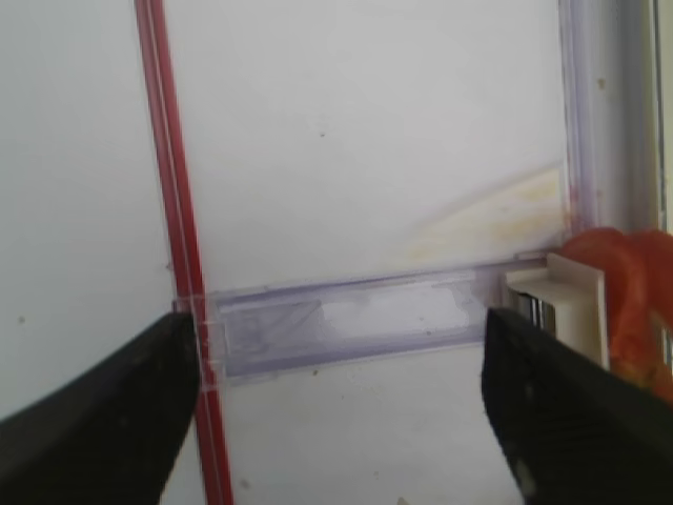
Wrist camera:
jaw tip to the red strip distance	141 mm
